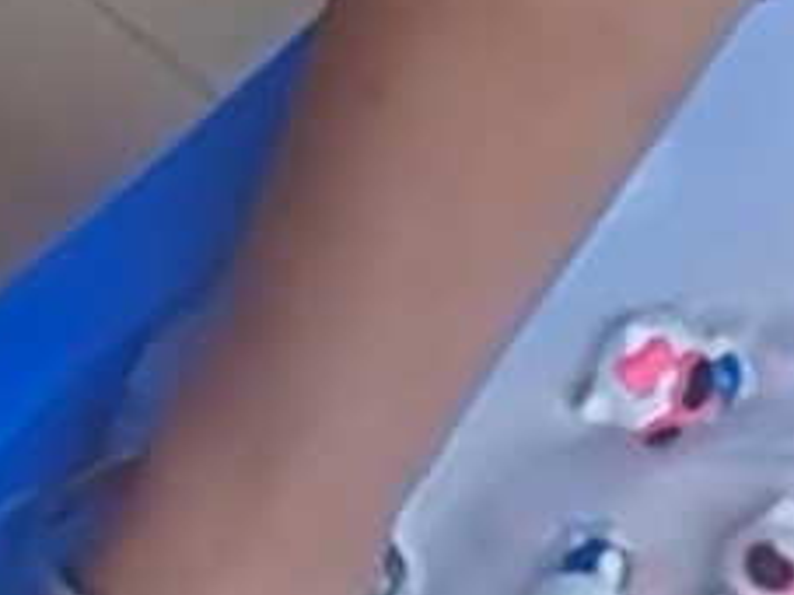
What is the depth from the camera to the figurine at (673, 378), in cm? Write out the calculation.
Edge pixels: (576, 388), (748, 388)
True size across the view: about 3.4 cm
Size in pixels = 748 - 576 = 172 px
Focal length: about 2480 px
Depth = focal length * true size / size in pixels = 2480 * 3.4 / 172 = 49.0 cm
